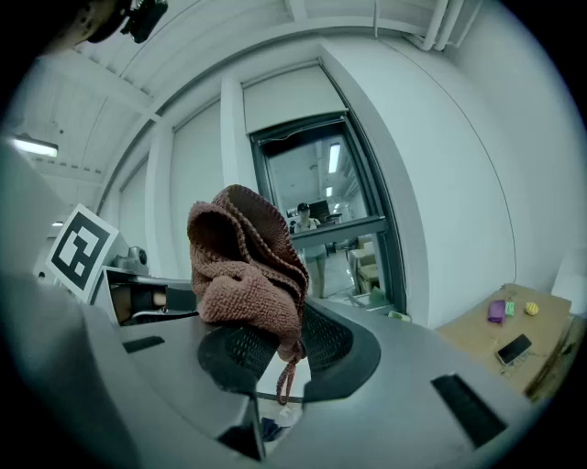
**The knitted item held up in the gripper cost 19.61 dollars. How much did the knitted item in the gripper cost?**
19.61 dollars

**How much distance separates the camera from the spot at (248, 263)? (in cm) Answer in a sentence.**
It's 8.1 cm away.

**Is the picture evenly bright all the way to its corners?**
No, the corners are black.

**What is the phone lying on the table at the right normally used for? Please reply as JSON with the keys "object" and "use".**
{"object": "phone", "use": "making calls, sending messages and using apps"}

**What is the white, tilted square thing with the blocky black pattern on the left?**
It is a printed square marker, like the fiducial tags that cameras use for tracking.

**which is deeper the spot at (376, 197) or the bunched brown cloth at (244, 266)
Answer in a sentence.**
That would be the spot at (376, 197).

